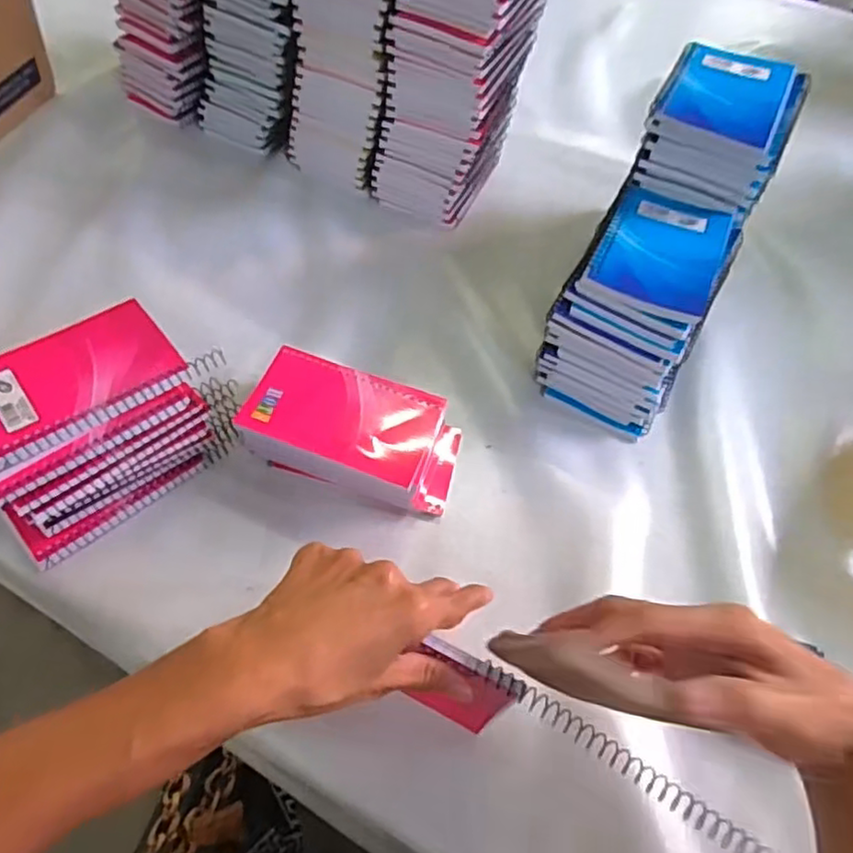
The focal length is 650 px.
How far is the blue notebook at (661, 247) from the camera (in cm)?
48.0
